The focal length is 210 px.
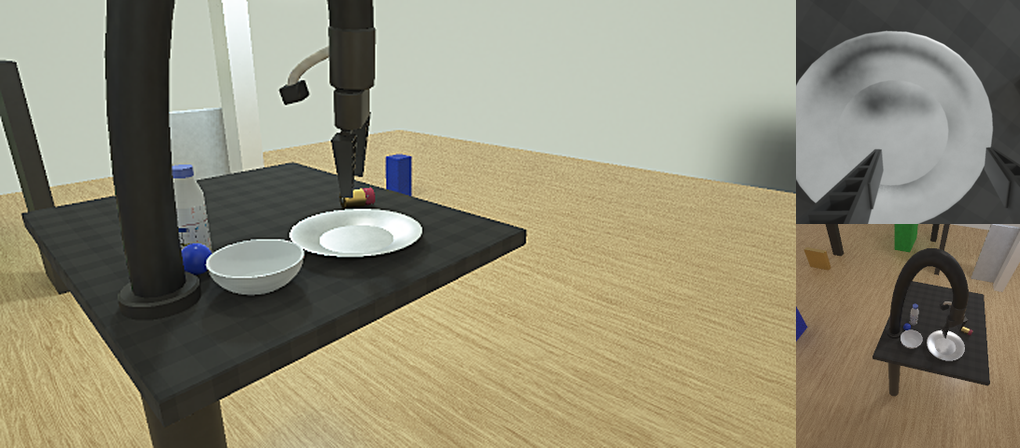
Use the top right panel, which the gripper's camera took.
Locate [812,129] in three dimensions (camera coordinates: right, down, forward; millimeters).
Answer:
(-92, 17, 203)

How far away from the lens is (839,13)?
0.194 meters

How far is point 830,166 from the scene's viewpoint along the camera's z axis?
21.7 cm

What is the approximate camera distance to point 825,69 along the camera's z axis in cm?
18.8

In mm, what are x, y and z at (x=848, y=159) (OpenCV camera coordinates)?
(-63, 51, 223)

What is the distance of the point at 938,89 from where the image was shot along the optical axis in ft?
0.703

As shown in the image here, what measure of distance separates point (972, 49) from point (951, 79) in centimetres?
4.2

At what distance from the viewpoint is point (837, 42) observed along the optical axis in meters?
0.199

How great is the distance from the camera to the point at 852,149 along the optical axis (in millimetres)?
221

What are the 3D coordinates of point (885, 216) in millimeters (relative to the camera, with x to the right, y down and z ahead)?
(-25, 115, 232)

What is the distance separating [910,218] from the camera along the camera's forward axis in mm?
234

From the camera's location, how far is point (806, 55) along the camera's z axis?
0.651 ft

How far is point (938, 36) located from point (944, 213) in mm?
209

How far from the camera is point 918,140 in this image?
0.228 m
